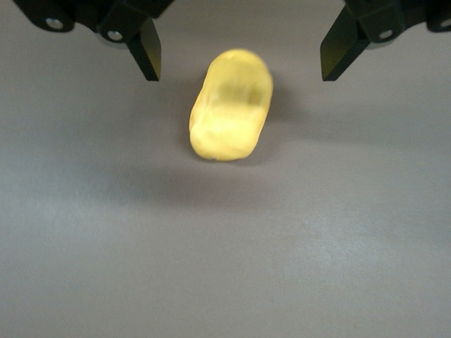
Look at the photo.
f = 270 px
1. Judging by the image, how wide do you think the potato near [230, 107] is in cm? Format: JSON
{"estimate_cm": 5.3}
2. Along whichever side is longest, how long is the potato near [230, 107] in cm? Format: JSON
{"estimate_cm": 8.5}
